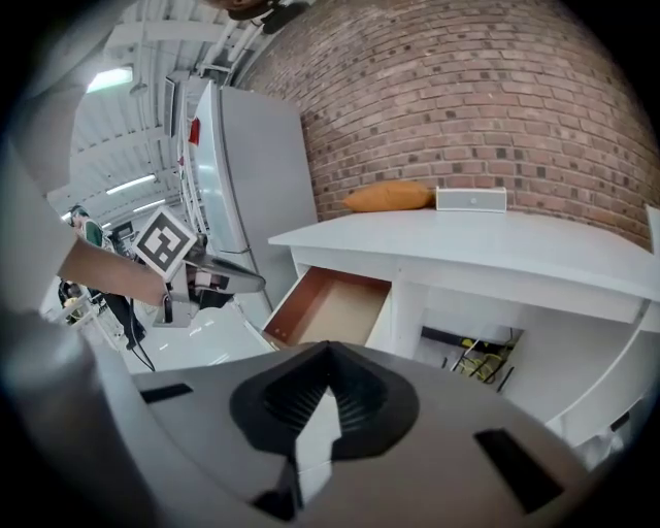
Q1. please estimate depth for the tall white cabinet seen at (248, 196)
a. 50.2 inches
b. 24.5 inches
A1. b

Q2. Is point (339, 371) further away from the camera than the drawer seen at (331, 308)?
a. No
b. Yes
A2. a

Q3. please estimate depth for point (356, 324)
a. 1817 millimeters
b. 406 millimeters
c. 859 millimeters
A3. b

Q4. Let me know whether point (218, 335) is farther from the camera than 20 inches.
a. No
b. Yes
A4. b

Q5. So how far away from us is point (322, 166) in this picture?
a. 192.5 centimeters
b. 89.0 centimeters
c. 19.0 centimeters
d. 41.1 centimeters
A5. b

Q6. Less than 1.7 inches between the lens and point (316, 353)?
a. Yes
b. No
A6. b

